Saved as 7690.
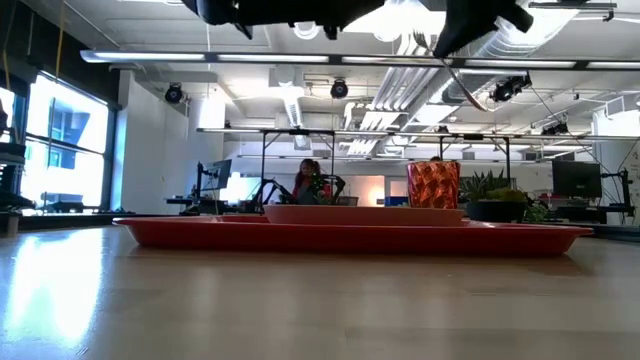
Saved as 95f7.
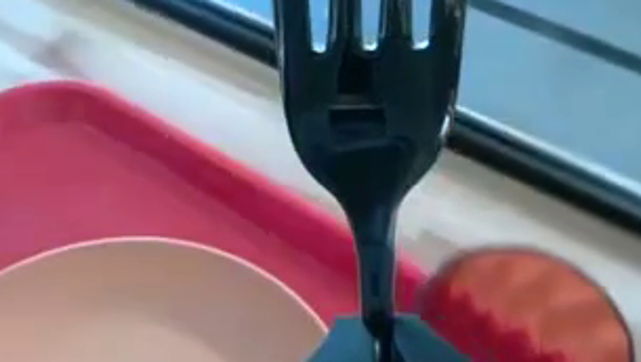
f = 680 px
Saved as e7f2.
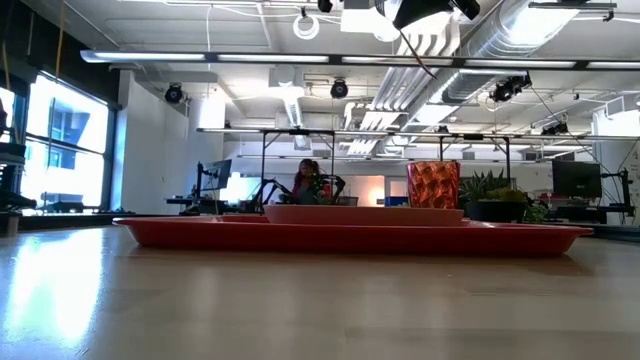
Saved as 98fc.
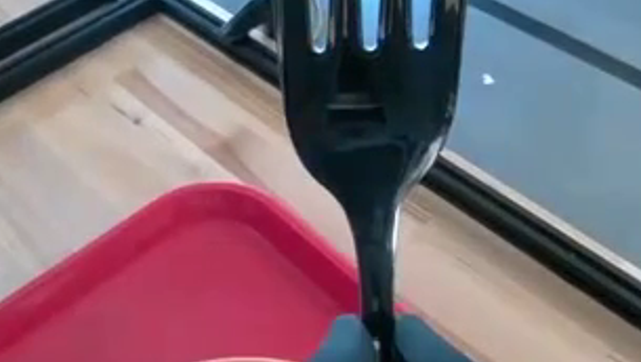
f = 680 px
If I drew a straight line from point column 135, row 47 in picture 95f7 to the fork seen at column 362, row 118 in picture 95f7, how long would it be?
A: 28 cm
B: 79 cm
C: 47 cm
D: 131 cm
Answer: C
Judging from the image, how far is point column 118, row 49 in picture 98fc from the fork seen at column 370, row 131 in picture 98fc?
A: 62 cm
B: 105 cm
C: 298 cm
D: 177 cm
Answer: A
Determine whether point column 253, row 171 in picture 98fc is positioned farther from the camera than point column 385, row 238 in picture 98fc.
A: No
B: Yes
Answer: B
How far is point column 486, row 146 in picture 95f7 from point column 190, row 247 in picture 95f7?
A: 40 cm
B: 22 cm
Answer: B
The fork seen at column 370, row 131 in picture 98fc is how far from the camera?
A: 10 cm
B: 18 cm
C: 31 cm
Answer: A
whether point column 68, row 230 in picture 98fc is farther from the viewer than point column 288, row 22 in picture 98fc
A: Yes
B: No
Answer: A
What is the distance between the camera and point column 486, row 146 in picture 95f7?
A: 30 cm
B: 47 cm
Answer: B
